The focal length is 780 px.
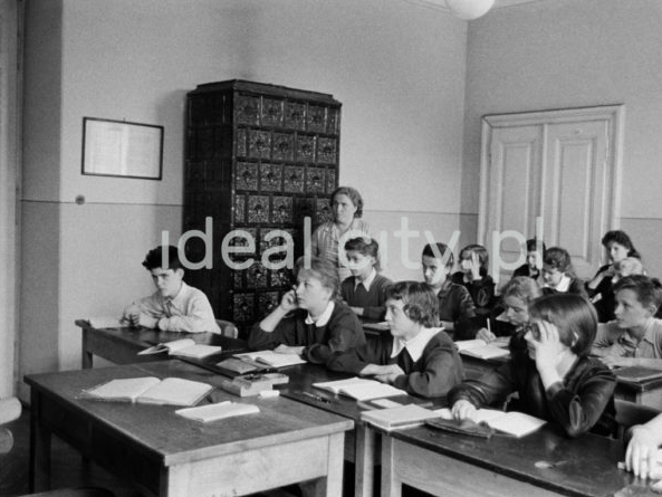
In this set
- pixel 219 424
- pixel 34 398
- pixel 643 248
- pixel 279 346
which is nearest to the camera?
pixel 219 424

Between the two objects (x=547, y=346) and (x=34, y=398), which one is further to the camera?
(x=34, y=398)

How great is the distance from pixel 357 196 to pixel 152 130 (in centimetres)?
155

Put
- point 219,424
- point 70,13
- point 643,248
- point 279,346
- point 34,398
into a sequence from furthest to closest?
point 643,248 > point 70,13 > point 279,346 > point 34,398 > point 219,424

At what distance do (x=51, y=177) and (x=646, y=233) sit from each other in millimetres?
4917

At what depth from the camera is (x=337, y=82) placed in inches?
272

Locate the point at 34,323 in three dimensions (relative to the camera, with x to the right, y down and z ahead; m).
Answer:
(-2.06, 0.52, 5.49)

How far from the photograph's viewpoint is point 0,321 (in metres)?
5.53

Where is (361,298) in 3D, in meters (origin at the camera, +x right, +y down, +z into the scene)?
(0.20, 0.34, 5.28)

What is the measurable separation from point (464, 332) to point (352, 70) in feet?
10.5

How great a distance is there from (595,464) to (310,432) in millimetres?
831

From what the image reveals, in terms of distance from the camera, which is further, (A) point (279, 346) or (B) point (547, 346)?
(A) point (279, 346)

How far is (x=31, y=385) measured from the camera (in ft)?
9.92

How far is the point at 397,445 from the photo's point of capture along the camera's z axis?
7.97 ft

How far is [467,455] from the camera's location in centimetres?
216

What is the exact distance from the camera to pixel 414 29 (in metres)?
7.58

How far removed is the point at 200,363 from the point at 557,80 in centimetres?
531

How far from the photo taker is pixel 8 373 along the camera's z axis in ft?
18.3

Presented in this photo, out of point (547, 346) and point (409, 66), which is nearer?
point (547, 346)

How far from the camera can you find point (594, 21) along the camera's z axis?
7.14m

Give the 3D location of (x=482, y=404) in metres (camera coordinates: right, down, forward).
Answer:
(0.53, 0.55, 2.72)

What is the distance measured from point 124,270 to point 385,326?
6.83 feet

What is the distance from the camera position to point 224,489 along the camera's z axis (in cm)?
223
